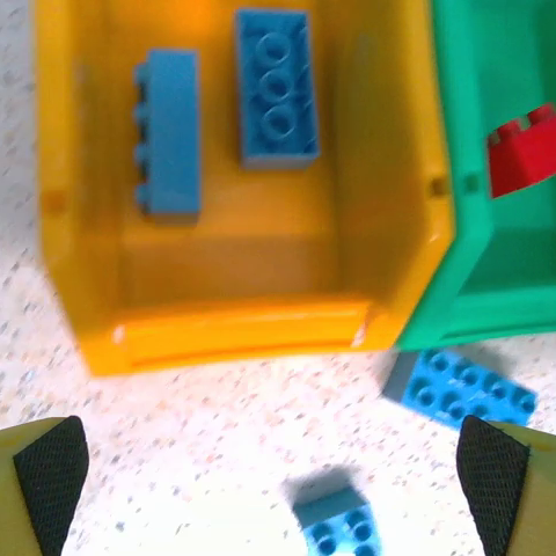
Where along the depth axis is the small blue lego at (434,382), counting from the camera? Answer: The depth is 20.1 centimetres.
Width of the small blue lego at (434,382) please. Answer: Probably around 2.9 centimetres.
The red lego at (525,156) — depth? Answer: 16.0 centimetres, roughly.
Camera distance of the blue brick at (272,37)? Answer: 18.9 centimetres, roughly.
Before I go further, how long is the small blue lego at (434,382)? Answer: Best guess, 6.5 centimetres.
